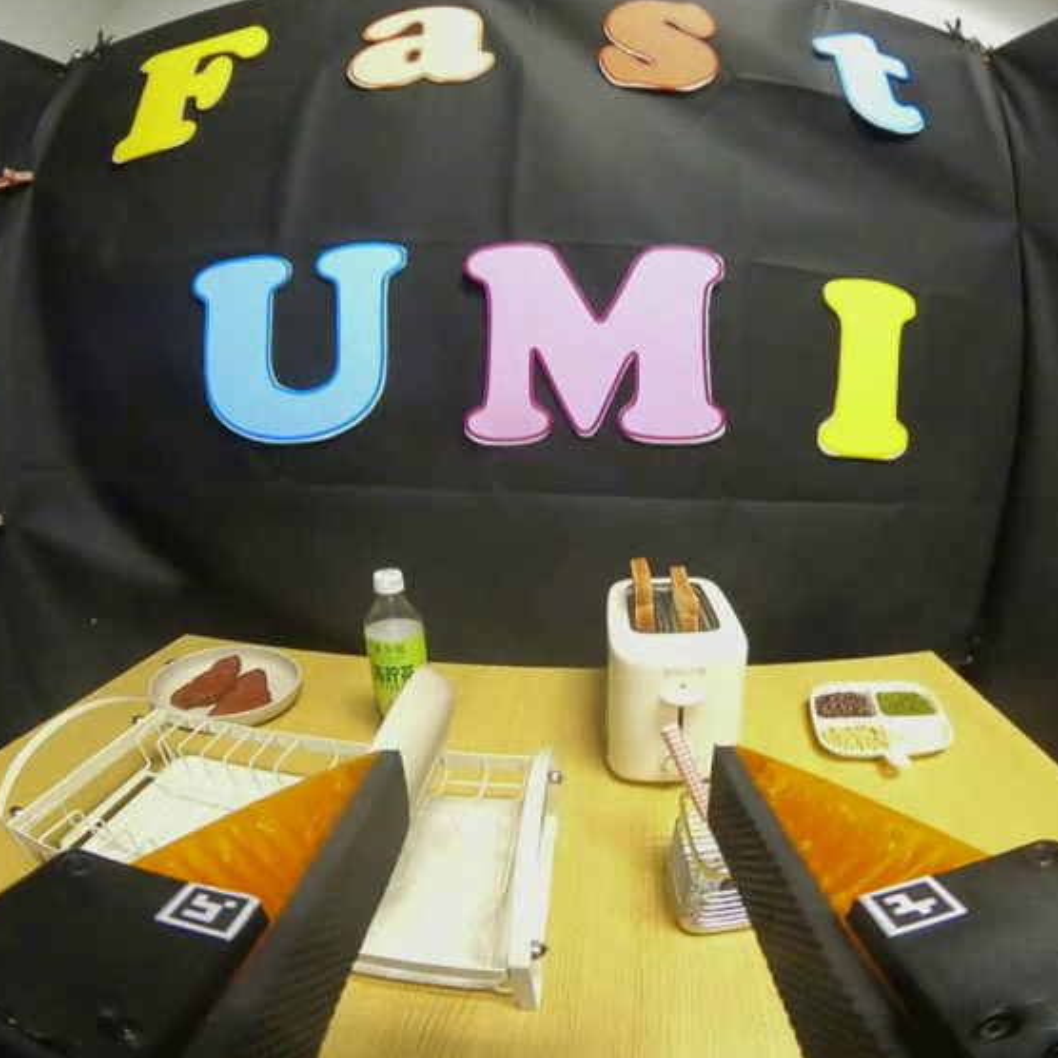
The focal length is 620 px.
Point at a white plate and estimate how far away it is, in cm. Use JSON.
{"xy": [261, 659], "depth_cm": 74.0}
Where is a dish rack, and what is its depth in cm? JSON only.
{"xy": [185, 764], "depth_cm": 49.0}
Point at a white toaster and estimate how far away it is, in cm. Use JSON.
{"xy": [676, 674], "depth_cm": 50.0}
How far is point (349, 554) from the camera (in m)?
0.84
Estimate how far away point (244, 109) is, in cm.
68.1
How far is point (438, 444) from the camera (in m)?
0.81
